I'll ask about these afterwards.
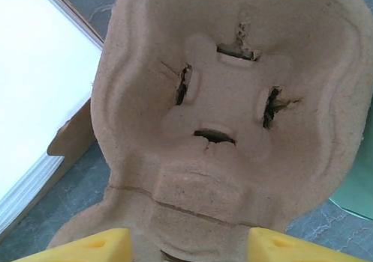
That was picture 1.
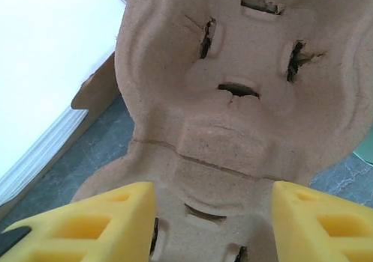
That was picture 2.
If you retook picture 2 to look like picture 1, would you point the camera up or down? up
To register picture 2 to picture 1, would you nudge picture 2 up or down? down
